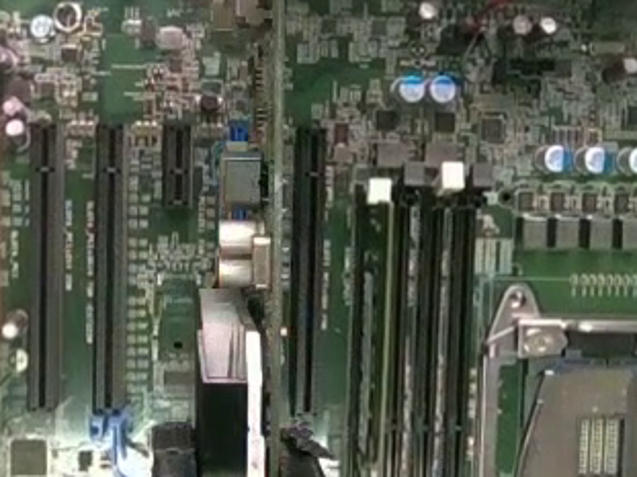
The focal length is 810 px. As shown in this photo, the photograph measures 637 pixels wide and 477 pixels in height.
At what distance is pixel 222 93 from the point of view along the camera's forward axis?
0.818 ft

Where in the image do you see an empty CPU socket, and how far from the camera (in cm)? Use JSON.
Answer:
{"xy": [597, 418], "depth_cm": 27.5}

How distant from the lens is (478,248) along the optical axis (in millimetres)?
265

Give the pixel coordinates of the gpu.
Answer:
(228,408)

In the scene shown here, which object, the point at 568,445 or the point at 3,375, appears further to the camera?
the point at 568,445

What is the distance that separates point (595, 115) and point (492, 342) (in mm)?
78

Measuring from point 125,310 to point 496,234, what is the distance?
0.119 metres

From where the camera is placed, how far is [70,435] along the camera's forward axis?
0.821 feet

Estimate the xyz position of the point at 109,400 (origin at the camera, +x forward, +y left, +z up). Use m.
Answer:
(0.248, 0.065, -0.051)

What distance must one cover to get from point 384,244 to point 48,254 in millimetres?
105

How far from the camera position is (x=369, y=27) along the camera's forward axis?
10.00 inches

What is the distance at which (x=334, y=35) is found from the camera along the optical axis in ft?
0.829

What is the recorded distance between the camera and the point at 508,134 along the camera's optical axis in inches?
10.35

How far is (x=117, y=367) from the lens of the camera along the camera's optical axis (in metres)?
0.249

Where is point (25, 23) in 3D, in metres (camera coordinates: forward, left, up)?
(0.238, 0.091, 0.067)

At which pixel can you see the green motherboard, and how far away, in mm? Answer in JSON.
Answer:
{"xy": [158, 111], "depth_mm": 247}

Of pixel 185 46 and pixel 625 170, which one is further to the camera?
pixel 625 170

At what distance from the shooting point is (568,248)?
0.263 metres

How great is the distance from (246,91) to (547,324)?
0.119m
